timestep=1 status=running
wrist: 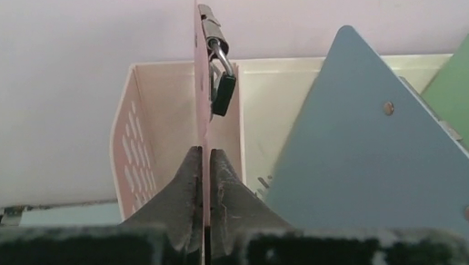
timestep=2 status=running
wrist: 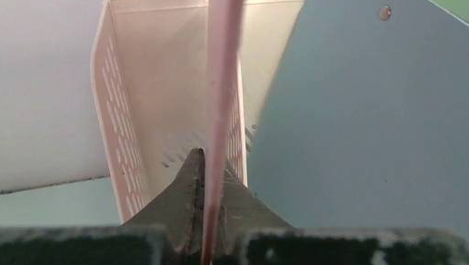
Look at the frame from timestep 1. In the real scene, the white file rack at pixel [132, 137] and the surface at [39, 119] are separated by 0.21m, point to point.
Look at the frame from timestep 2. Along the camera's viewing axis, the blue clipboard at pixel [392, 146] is 0.21m out.
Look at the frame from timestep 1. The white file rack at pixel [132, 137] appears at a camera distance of 0.27m.
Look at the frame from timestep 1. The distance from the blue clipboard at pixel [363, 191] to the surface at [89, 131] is 0.32m.
